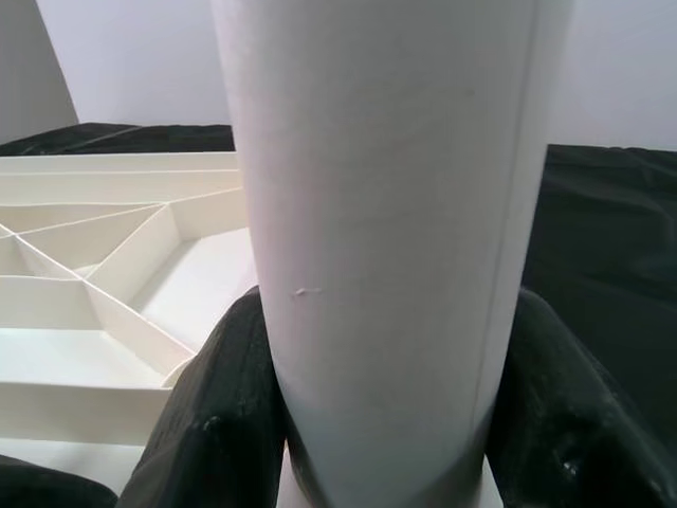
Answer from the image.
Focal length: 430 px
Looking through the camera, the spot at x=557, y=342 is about 0.062 meters away.
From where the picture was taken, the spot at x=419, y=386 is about 0.056 meters away.
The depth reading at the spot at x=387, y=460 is 0.061 meters.
